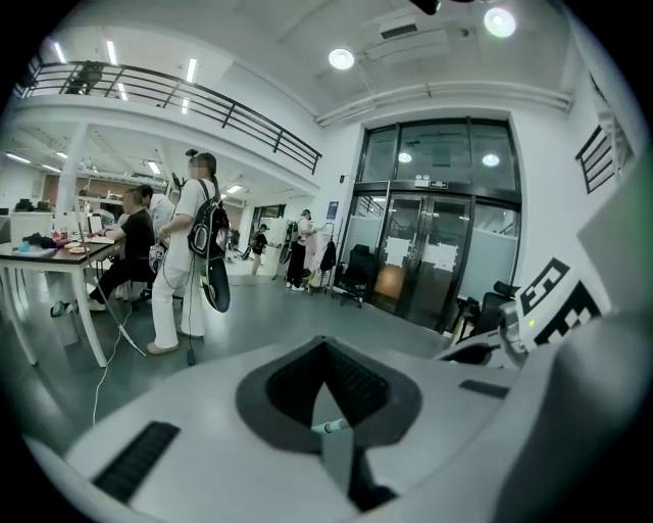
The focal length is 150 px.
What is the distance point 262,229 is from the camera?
384.1cm

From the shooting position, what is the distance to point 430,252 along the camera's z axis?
2.561 metres

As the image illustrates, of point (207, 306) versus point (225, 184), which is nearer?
point (207, 306)

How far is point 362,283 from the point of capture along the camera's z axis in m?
3.255

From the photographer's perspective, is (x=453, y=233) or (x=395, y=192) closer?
(x=453, y=233)

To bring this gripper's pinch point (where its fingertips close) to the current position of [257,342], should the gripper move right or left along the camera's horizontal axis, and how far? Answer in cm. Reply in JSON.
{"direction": "left", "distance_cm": 68.5}

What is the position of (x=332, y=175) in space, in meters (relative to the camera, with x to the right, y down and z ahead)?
(0.133, -2.231, 3.669)

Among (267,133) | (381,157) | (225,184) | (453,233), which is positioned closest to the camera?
(453,233)

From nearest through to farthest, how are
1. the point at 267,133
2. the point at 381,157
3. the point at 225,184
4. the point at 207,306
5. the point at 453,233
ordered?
the point at 207,306 → the point at 453,233 → the point at 267,133 → the point at 381,157 → the point at 225,184

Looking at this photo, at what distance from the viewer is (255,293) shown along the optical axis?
254.2 cm

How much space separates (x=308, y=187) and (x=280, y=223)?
126.5 centimetres

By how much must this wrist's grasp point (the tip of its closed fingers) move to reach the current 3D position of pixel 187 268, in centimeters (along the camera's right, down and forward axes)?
(-105.9, -0.3, 81.5)

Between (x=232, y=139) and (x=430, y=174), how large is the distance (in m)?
3.866

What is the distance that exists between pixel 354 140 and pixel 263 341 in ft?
14.643

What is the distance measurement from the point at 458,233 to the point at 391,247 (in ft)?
4.322

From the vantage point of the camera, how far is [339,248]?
3.786 m

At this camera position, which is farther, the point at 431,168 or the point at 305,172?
the point at 305,172

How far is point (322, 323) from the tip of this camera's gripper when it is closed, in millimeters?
2132

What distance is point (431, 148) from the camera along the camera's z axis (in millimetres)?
2485

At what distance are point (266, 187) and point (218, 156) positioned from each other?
77.30 inches

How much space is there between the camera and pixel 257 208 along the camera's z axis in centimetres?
562.9

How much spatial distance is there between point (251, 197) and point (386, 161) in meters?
4.691

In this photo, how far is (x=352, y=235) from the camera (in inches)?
146.66

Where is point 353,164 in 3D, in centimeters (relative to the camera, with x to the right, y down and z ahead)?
(64.4, -234.1, 334.7)

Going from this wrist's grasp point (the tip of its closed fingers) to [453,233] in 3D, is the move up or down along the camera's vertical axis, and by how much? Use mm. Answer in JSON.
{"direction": "up", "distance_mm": 558}

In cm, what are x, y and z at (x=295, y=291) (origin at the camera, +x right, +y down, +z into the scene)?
(-66.8, 64.0, 318.5)

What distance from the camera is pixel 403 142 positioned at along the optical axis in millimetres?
2855
